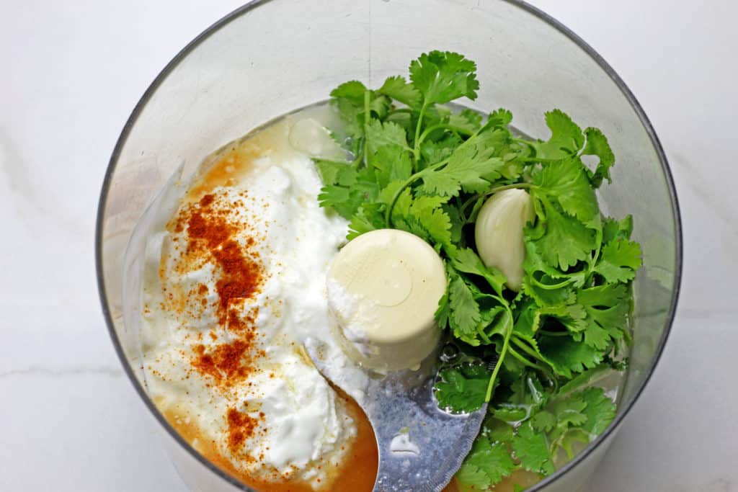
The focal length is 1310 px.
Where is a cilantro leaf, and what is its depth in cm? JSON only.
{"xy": [463, 171], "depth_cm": 43.2}
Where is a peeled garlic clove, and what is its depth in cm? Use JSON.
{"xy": [504, 233], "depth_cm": 43.5}
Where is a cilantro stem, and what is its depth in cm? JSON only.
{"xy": [500, 359], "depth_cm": 42.0}
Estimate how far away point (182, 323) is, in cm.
45.4
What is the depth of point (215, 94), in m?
0.480
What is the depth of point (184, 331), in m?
0.453
